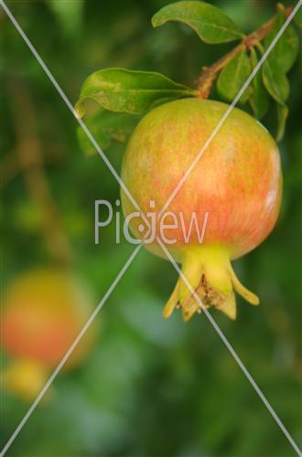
* **the brown stem near (x=37, y=172) distance from lens:** 35.5 inches
* **the ripe pomegranate near (x=206, y=188) est. width:** 2.9 inches
* **the pomegranate calyx near (x=207, y=284) aperture needed:** 1.5 inches
* **the dark green leaf near (x=129, y=90) actual length:** 2.2 inches
* **the dark green leaf near (x=129, y=90) est. width:** 0.8 inches
